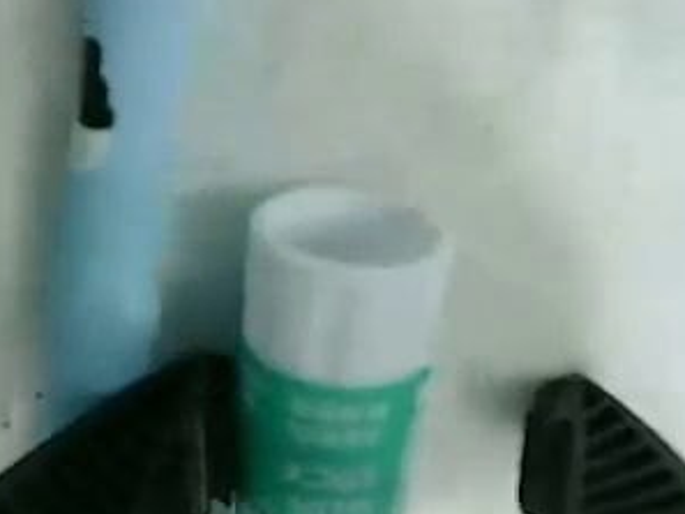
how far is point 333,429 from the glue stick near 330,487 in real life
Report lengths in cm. About 0.8cm apart.
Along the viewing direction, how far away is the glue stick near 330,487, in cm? The glue stick near 330,487 sits about 12.9cm away.
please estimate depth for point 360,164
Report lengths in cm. 12.7cm or so.
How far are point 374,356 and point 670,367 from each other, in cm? Roughly 4.5cm.
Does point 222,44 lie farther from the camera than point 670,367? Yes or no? no
